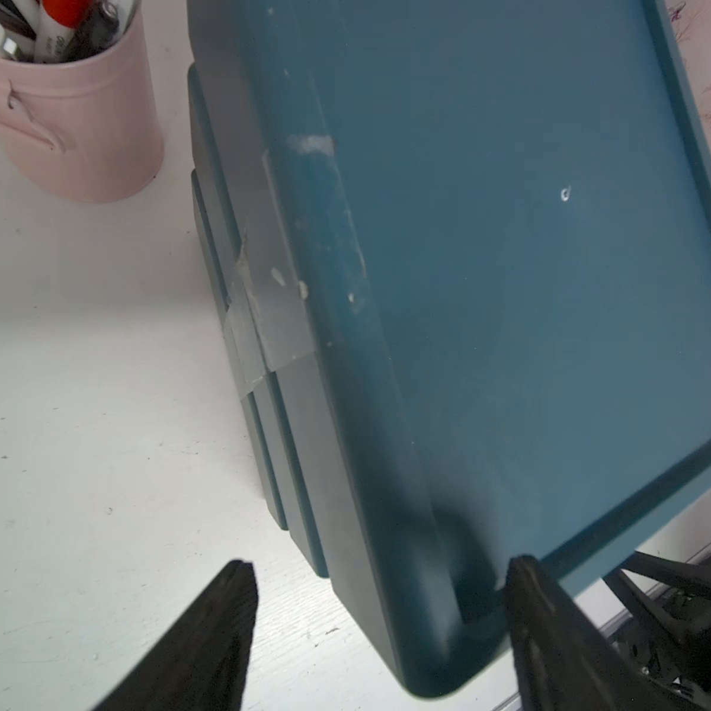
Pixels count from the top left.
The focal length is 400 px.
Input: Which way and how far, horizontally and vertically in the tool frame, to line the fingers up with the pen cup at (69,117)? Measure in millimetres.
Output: To center the pen cup at (69,117) on the tool axis, the gripper moves 156 mm to the left and 96 mm up.
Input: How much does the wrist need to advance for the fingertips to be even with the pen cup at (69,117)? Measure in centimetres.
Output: Around 16.2 cm forward.
